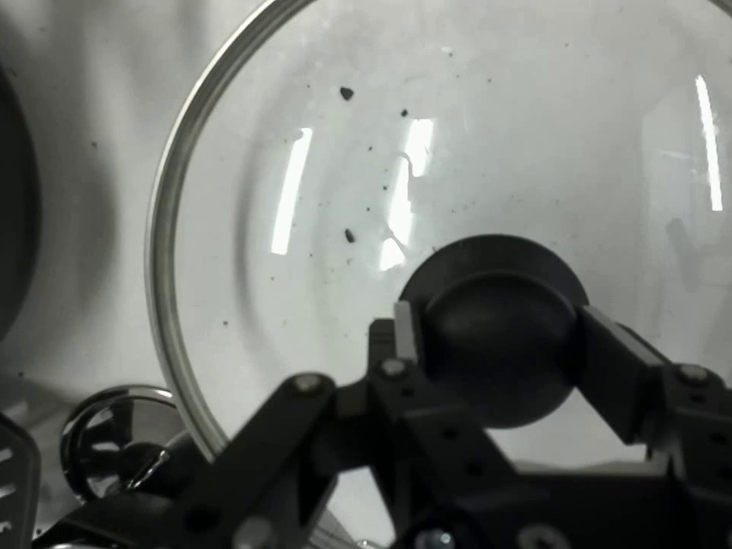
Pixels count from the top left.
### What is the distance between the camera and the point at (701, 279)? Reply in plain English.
261 millimetres from the camera.

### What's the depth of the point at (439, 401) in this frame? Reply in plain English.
113 millimetres or so.

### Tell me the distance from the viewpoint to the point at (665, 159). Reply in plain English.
The depth is 248 millimetres.

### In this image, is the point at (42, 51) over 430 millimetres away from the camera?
Nope.

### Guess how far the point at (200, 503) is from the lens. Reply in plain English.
87 millimetres from the camera.

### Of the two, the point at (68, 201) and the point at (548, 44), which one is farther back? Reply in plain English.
The point at (68, 201).

